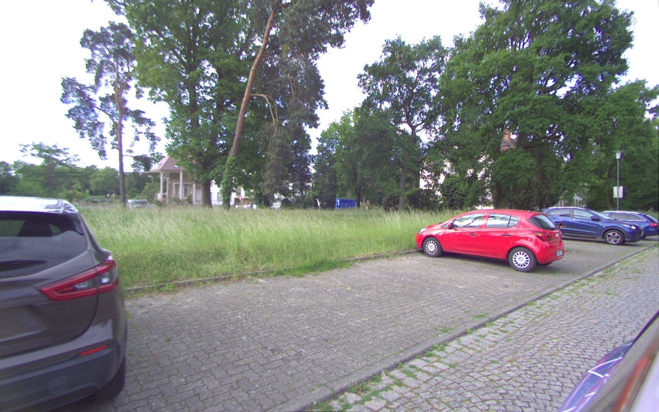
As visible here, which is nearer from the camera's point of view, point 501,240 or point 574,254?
point 501,240

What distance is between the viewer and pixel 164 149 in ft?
99.3

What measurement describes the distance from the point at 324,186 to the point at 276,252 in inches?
1896

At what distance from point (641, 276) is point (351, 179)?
49.3m

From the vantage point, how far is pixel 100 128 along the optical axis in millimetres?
39656

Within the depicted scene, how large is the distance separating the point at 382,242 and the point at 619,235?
11822 mm

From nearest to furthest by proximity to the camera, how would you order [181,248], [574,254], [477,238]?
[181,248], [477,238], [574,254]

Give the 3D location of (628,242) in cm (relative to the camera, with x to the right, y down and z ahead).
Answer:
(1355, 176, 1520)

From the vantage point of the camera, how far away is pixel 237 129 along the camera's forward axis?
26.1 m

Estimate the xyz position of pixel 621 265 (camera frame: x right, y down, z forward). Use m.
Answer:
(8.12, 1.68, 9.34)

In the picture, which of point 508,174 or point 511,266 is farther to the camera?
point 508,174

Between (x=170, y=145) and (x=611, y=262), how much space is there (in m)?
29.0

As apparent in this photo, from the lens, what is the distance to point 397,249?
10.4 meters

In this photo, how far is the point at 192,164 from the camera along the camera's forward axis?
28.9 metres

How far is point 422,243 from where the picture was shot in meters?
10.6

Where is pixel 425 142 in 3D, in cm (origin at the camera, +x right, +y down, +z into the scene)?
(949, -537, 3215)

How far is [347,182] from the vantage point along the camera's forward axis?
57.0 m

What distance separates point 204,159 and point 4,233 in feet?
91.0

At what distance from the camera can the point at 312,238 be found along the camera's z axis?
9387 millimetres

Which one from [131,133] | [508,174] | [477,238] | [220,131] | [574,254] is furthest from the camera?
[131,133]

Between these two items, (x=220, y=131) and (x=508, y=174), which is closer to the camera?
(x=220, y=131)

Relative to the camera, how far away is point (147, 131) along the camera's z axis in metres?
40.5

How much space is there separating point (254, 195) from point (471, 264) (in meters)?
51.1
